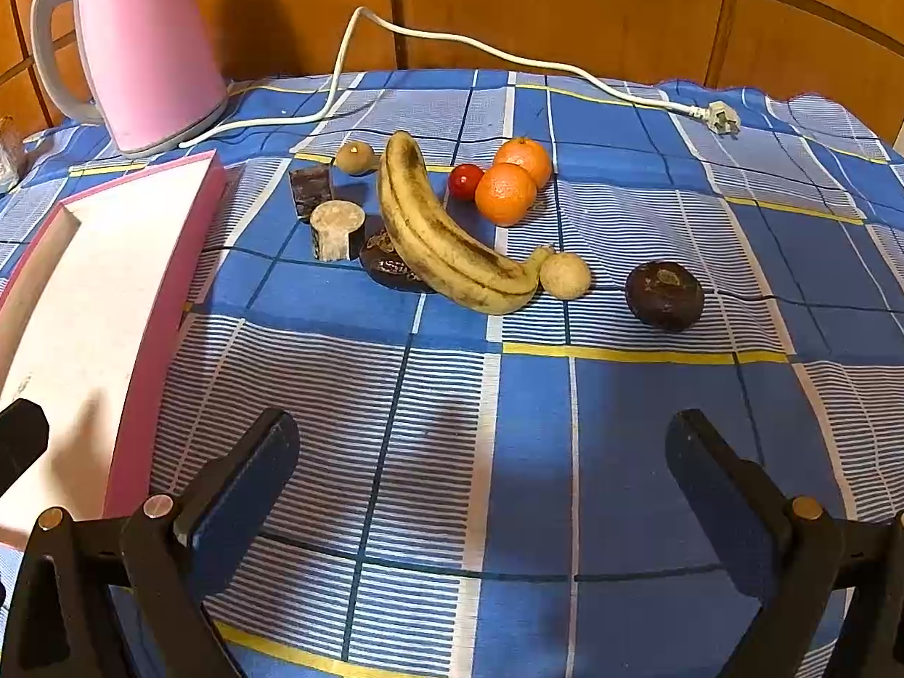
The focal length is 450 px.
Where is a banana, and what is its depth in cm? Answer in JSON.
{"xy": [484, 280], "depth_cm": 20.9}
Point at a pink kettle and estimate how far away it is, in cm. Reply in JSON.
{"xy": [146, 51], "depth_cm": 29.1}
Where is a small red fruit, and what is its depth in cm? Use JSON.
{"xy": [464, 179], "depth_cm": 28.9}
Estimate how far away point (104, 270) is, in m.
0.24
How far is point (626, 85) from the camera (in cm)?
45.5
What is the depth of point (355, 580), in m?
0.13
